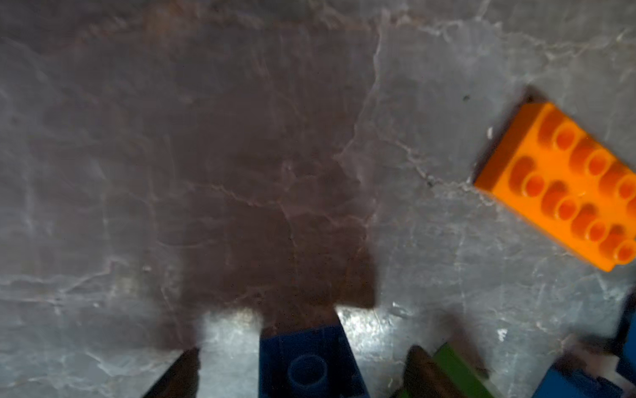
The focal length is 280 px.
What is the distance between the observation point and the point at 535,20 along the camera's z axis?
0.325ft

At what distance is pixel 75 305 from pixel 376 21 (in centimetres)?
13.0

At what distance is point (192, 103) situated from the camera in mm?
85

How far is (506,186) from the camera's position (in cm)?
10.0

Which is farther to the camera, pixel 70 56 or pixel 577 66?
pixel 577 66

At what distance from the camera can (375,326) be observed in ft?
0.373

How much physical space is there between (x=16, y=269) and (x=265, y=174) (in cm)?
8.4

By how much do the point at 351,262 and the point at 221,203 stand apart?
0.165 ft

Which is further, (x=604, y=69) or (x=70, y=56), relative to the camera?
(x=604, y=69)

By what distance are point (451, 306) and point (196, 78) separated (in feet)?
0.400

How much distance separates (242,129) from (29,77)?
5.9 centimetres

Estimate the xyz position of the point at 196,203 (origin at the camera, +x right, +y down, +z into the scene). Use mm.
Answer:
(-40, 1, 91)

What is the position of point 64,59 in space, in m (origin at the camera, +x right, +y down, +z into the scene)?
(-0.071, -0.037, 0.076)

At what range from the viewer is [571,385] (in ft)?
0.419

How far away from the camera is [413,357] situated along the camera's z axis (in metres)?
0.088

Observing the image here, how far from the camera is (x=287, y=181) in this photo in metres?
0.095

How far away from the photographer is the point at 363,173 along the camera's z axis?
0.099 metres

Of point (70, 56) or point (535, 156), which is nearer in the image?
point (70, 56)

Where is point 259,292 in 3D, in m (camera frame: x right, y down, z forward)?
(-0.021, 0.031, 0.102)

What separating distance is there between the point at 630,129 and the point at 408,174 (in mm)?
90

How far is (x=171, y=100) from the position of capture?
83 millimetres
